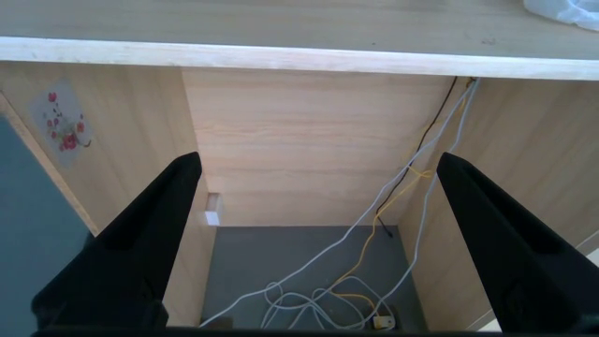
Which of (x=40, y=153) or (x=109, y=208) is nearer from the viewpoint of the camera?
(x=40, y=153)

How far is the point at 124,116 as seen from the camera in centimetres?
47.1

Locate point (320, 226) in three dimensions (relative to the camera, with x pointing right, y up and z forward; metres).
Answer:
(0.069, -0.193, 1.265)

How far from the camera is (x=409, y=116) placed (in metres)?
0.911

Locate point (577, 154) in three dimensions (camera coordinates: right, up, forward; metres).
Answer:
(0.487, 0.043, 0.565)

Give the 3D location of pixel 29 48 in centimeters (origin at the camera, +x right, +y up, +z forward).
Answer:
(-17.9, 8.5, 20.3)

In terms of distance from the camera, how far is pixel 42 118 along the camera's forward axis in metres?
0.288

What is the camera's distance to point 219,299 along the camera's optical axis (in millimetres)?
1081

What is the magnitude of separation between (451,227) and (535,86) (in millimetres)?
435

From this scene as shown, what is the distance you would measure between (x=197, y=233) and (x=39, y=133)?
0.717 m

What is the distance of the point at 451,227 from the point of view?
92.7 cm

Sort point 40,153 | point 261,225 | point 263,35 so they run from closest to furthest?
point 263,35
point 40,153
point 261,225

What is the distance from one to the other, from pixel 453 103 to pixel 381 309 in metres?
0.704

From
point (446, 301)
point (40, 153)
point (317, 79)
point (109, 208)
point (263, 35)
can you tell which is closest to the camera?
point (263, 35)

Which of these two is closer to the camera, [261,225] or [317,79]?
[317,79]

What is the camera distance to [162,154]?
0.641 meters

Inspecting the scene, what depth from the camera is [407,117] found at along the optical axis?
0.913 metres

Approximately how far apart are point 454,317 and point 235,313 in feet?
2.233

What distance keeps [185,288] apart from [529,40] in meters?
0.892

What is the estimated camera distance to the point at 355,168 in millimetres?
1049

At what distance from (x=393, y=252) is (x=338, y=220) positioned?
23.9cm

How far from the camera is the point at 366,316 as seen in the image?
1.064 meters

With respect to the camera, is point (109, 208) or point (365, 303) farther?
point (365, 303)
